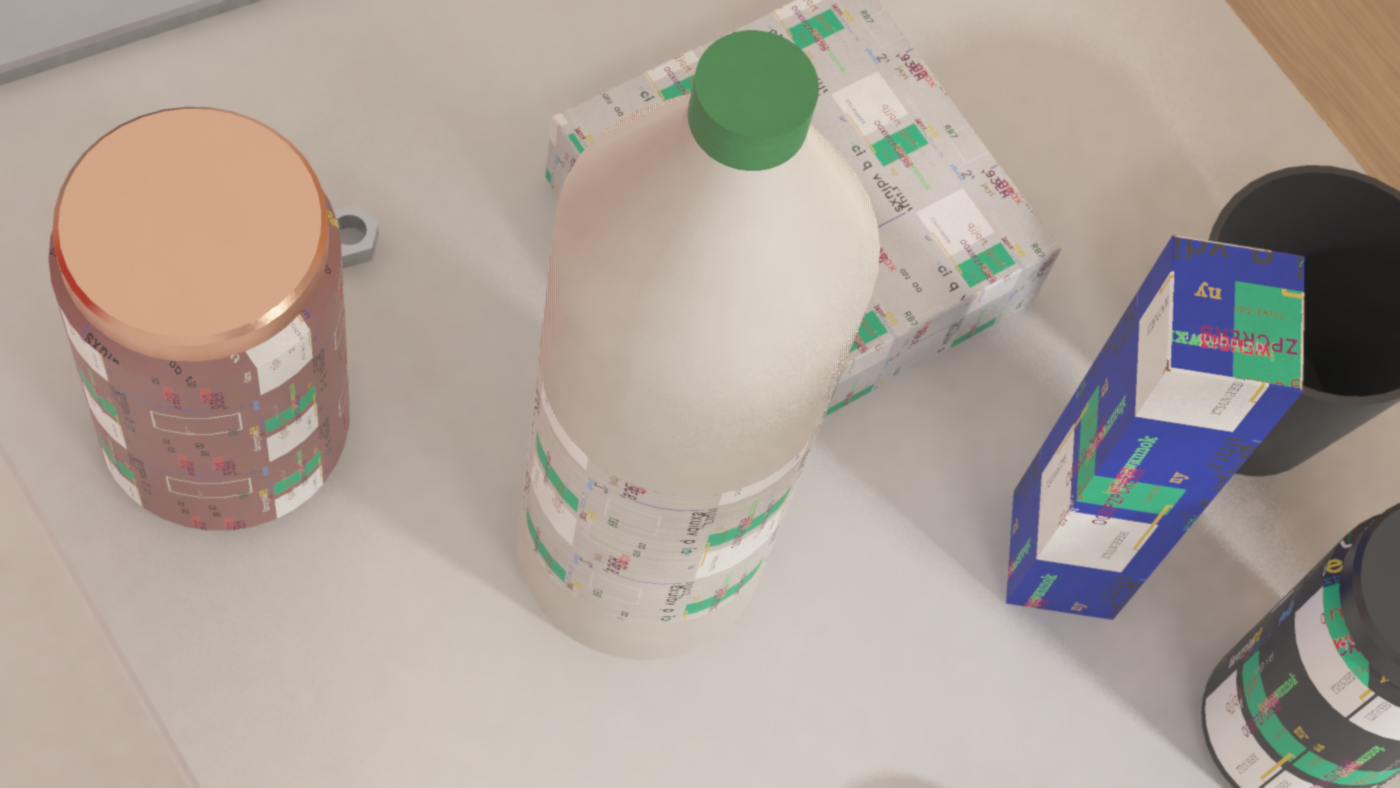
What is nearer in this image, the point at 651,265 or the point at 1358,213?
the point at 651,265

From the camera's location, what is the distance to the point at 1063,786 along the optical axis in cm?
83.5

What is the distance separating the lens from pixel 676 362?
62.2cm

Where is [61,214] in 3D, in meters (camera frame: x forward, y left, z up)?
(0.714, 0.190, 0.053)

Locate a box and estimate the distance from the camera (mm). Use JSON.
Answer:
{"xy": [1158, 424], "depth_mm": 710}

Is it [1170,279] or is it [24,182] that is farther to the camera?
[24,182]

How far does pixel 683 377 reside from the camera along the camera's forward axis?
2.048 feet

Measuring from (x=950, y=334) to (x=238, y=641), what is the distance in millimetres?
279

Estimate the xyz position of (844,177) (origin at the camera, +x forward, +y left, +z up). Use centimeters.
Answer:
(62.8, -3.8, 5.7)

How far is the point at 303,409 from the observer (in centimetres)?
77.3

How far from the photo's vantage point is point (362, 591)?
32.88 inches

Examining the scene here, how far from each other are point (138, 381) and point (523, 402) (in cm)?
18.1

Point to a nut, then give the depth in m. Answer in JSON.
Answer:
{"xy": [360, 223], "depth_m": 0.887}

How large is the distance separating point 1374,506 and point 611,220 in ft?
1.308

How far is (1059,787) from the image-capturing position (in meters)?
0.834

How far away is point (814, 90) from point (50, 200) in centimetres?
40.9

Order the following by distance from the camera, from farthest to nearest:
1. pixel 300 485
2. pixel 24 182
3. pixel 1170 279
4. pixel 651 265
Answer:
1. pixel 24 182
2. pixel 300 485
3. pixel 1170 279
4. pixel 651 265

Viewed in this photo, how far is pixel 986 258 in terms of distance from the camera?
864mm

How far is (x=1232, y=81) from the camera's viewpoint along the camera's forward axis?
0.963m
